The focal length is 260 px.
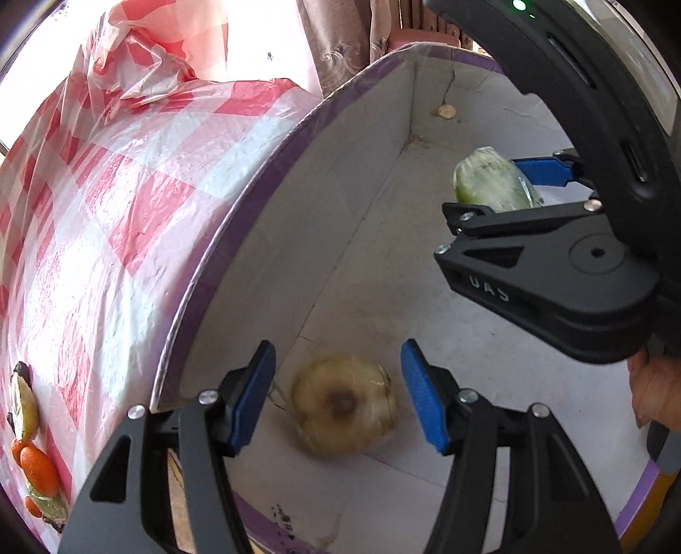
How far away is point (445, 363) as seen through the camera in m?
0.17

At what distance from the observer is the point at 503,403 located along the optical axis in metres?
0.15

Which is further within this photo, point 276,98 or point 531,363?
point 531,363

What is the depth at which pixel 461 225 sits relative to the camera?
105 mm

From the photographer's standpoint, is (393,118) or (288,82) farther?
(393,118)

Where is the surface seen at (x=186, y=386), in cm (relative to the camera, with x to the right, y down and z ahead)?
(-6.4, 4.4, 8.9)

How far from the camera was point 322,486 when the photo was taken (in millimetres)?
145

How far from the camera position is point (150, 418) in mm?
61

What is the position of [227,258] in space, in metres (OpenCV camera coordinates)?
(-0.045, -0.009, 0.099)

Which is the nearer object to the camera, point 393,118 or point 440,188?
point 393,118

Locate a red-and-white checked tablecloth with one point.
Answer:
(107, 205)

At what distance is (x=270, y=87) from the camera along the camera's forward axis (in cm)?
13.1

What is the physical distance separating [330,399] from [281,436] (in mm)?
63

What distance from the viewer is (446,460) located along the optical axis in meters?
0.14

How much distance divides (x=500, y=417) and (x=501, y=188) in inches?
4.74

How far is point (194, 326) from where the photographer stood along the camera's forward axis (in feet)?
0.30

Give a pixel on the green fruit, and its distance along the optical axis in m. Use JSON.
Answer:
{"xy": [490, 179], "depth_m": 0.126}

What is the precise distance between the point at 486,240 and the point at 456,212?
50mm

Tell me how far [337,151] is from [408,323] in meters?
0.12
